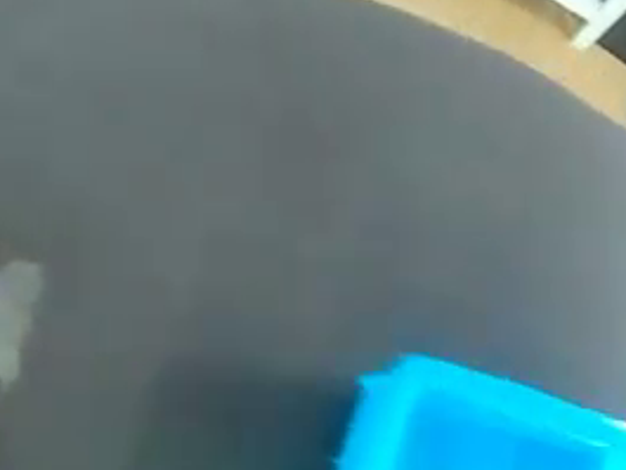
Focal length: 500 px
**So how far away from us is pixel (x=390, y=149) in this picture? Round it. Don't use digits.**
twenty-five centimetres

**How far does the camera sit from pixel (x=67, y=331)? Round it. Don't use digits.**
twenty centimetres

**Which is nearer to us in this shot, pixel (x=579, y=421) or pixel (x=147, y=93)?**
pixel (x=579, y=421)

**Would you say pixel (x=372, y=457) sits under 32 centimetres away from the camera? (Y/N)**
Y

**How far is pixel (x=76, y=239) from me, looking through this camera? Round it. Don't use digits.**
twenty-two centimetres

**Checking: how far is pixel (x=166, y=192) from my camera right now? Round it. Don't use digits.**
twenty-three centimetres

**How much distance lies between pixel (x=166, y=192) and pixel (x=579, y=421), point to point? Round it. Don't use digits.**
twenty centimetres

